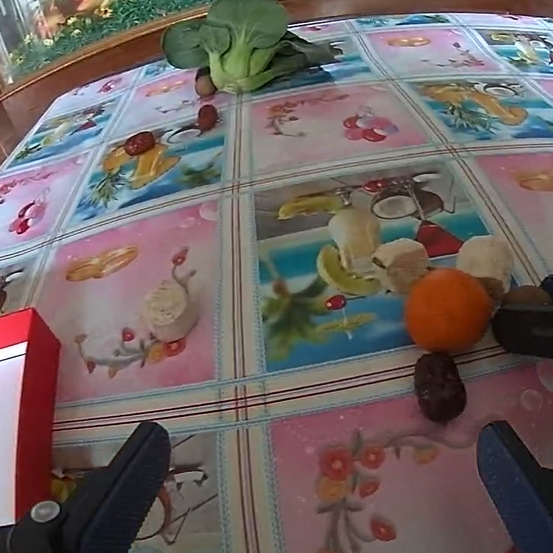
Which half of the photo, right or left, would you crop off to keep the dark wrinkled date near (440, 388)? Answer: Left.
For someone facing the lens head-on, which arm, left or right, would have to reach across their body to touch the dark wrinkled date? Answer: Right.
